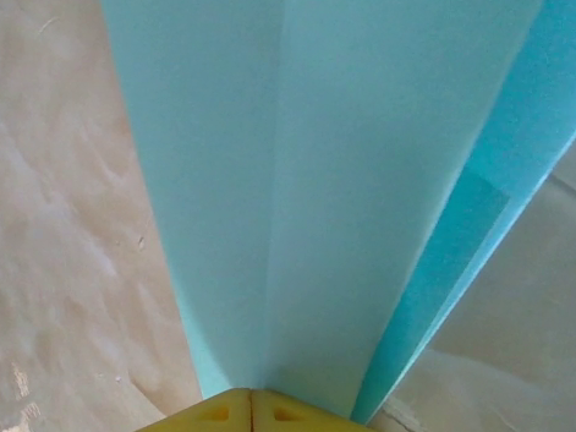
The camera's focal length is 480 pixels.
Work out how far the spot at pixel 565,273 is from the camera's viewpoint.
=> 60 millimeters
Guess how far the spot at pixel 292,39 is from the lens.
=> 77 millimeters
Where along the depth axis is the spot at pixel 115,393, counting from the camera?
=> 126 millimeters
Which is closest to the camera between the spot at pixel 31,300 and the spot at pixel 141,354?
=> the spot at pixel 141,354
I'd like the distance from the camera to the spot at pixel 9,5.
=> 132 millimeters
